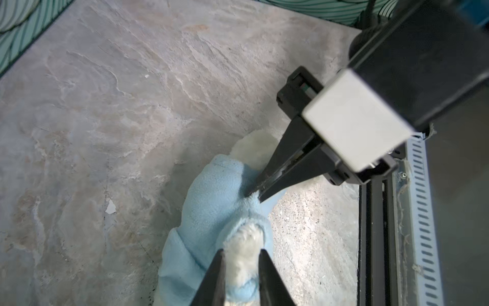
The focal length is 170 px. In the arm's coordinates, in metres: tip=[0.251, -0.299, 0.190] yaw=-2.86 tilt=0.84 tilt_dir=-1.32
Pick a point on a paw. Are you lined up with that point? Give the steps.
Paw: at (246, 237)
Going straight down, the gripper lands at: (238, 251)
Gap right in the image ≈ 0.005 m
Gap up in the image ≈ 0.008 m
Image right, in the arm's axes = (cos(yaw), sin(yaw)) = (cos(-2.86), sin(-2.86)) = (-0.961, -0.278)
Image up, in the arm's axes = (-sin(yaw), cos(yaw)) = (0.278, -0.961)
Move = gap right × image right + gap up × image up = 0.005 × (-0.961, -0.278) + 0.008 × (0.278, -0.961) = (-0.003, -0.009) m
New position = tip + move = (0.251, -0.299) + (-0.003, -0.009) = (0.248, -0.308) m
Distance to move = √((-0.003)² + (-0.009)²) = 0.009 m
Lined up (within 0.02 m)? 0.009 < 0.02, so yes
